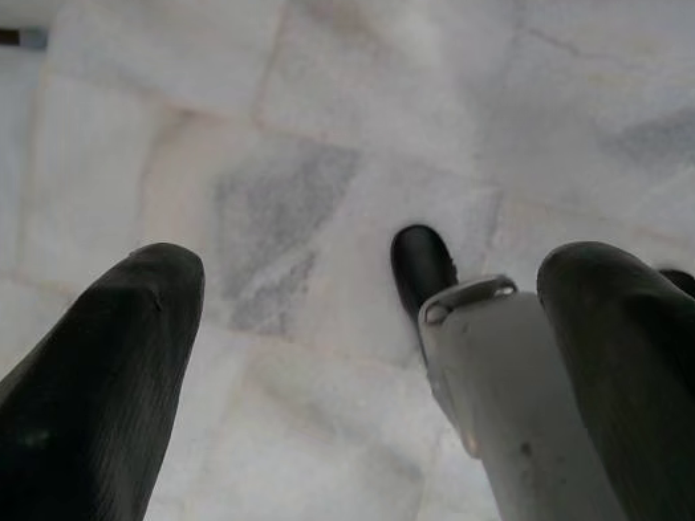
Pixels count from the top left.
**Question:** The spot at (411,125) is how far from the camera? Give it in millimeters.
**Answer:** About 642 millimeters.

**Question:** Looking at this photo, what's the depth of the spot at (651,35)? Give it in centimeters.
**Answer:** Around 63.5 centimeters.

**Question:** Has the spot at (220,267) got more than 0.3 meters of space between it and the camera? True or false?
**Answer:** True.

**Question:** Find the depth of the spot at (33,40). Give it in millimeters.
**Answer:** 637 millimeters from the camera.

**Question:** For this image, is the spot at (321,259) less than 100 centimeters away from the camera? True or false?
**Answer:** True.

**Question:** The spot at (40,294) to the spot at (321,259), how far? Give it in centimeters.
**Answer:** 35.5 centimeters

